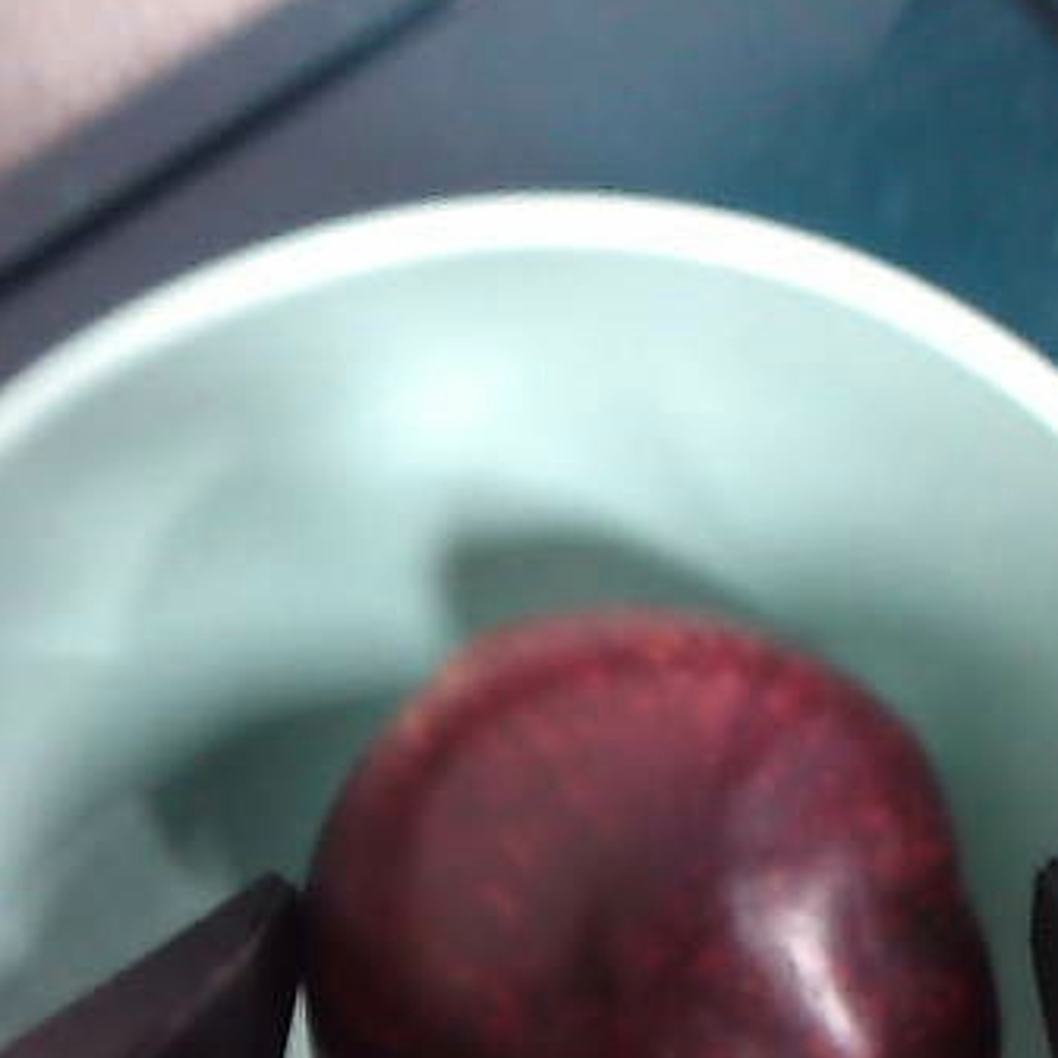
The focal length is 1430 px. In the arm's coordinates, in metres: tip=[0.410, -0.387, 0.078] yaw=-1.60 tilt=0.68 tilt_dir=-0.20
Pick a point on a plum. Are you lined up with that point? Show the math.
Plum: at (650, 977)
Spot straight below the gripper: (684, 908)
Offset right in the image ~ -0.007 m
Offset up in the image ~ -0.007 m
Image right, in the arm's axes = (cos(yaw), sin(yaw)) = (cos(-1.60), sin(-1.60)) = (-0.029, -1.000)
Image up, in the arm's axes = (-sin(yaw), cos(yaw)) = (1.000, -0.029)
Move = offset right * image right + offset up * image up = -0.007 * (-0.029, -1.000) + (-0.007) * (1.000, -0.029) = (-0.007, 0.007) m
Goal = tip + move = (0.410, -0.387) + (-0.007, 0.007) = (0.403, -0.380) m
Length of the move = sqrt((-0.007)**2 + 0.007**2) = 0.010 m
Lined up (within 0.02 m)? 0.010 < 0.02, so yes
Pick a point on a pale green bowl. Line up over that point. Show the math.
Pale green bowl: at (587, 237)
Spot straight below the gripper: (684, 908)
Offset right in the image ~ -0.011 m
Offset up in the image ~ 0.053 m
Image right, in the arm's axes = (cos(yaw), sin(yaw)) = (cos(-1.60), sin(-1.60)) = (-0.029, -1.000)
Image up, in the arm's axes = (-sin(yaw), cos(yaw)) = (1.000, -0.029)
Move = offset right * image right + offset up * image up = -0.011 * (-0.029, -1.000) + 0.053 * (1.000, -0.029) = (0.053, 0.009) m
Goal = tip + move = (0.410, -0.387) + (0.053, 0.009) = (0.463, -0.378) m
Length of the move = sqrt(0.053**2 + 0.009**2) = 0.054 m
Lined up to begin with (within 0.02 m)? 0.054 >= 0.02, so no
